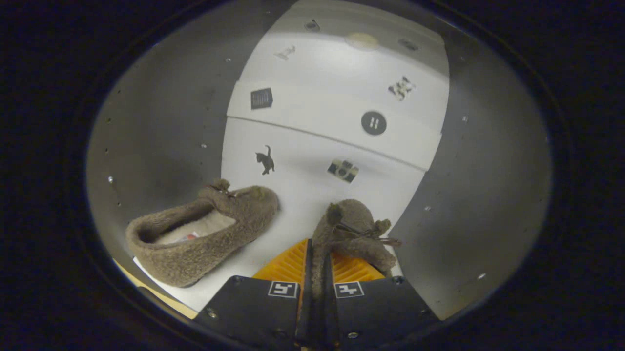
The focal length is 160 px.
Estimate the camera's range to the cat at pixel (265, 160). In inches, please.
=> Around 9.4 in
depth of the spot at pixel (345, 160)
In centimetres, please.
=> Around 22.4 cm
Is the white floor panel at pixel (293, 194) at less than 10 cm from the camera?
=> No
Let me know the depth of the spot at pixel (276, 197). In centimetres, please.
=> Around 24.8 cm
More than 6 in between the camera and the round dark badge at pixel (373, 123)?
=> Yes
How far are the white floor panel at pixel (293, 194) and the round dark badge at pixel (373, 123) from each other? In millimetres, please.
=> Around 175 mm
